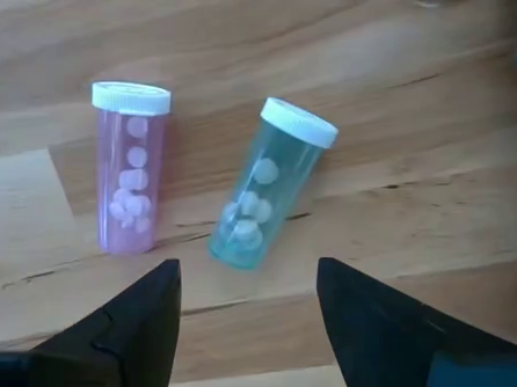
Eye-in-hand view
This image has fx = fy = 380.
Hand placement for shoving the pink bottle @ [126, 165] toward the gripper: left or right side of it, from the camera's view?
left
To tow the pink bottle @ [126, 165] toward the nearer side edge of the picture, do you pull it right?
no
